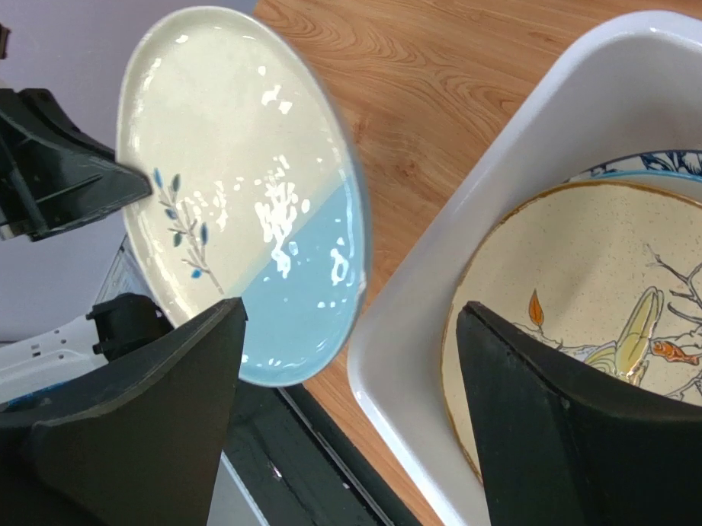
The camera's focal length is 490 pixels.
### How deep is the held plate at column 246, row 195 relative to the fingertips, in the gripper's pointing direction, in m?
About 0.106 m along the axis.

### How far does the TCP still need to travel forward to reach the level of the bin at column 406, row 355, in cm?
8.0 cm.

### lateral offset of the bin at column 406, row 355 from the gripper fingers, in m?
Maybe 0.040 m right.

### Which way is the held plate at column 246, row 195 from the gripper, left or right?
The answer is left.

